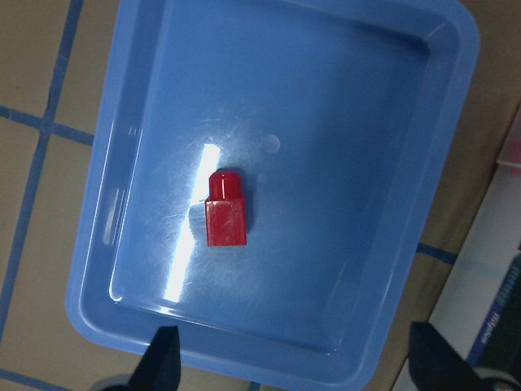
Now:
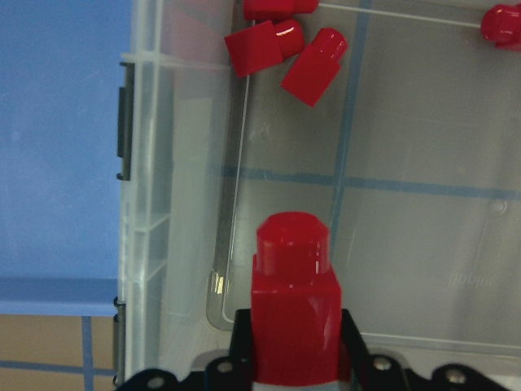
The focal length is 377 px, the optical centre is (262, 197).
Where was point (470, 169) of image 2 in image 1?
out of view
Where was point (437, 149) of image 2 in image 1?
out of view
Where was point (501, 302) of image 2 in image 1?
out of view
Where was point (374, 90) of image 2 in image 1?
out of view
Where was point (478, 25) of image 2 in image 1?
out of view
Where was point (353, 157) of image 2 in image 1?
out of view
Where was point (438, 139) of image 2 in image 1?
out of view
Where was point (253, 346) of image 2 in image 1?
on the gripper
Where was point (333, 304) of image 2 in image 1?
moved
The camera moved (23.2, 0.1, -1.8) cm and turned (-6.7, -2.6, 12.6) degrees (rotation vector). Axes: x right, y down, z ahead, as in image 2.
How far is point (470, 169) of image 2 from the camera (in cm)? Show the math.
In image 1: out of view, so can't triangulate
Depth by eye ≈ 34.9 cm
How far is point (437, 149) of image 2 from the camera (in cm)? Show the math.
In image 1: out of view, so can't triangulate
Depth by eye ≈ 34.4 cm
